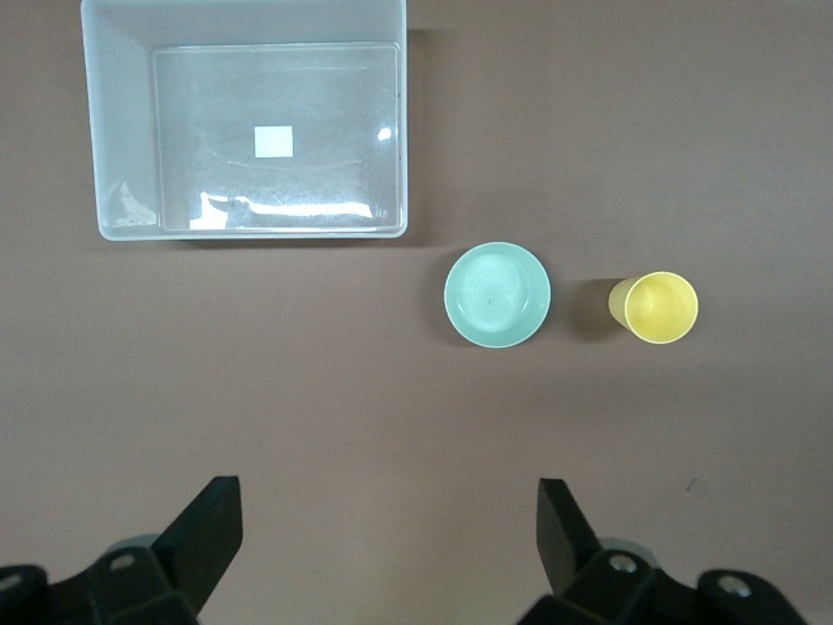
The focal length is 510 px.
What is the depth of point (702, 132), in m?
0.586
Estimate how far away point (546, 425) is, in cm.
63.0
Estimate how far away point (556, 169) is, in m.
0.595
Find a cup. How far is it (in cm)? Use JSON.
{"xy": [655, 305], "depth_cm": 58.8}
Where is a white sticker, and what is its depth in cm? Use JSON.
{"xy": [273, 139], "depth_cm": 59.7}
